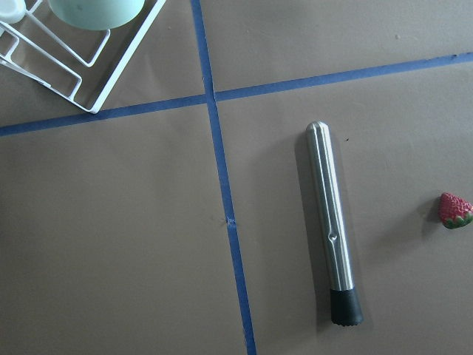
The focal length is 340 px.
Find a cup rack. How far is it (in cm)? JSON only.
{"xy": [74, 66], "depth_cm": 35.8}
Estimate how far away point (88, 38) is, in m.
0.36
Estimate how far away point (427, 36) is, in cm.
36.4
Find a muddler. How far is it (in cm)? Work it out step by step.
Position in the image: (332, 230)
Edge pixels: (320, 122), (347, 325)
Size in the image = sqrt((347 - 320)**2 + (325 - 122)**2) = 205 px
Actual size ~ 20.7 cm
Depth = focal length * actual size / size in the image = 340 * 20.7 / 205 = 34.3 cm
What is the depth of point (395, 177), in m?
0.37
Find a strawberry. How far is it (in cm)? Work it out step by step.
Position in the image: (455, 211)
Edge pixels: (455, 195), (455, 228)
Size in the image = 228 - 195 = 33 px
Actual size ~ 3.4 cm
Depth = focal length * actual size / size in the image = 340 * 3.4 / 33 = 35.0 cm
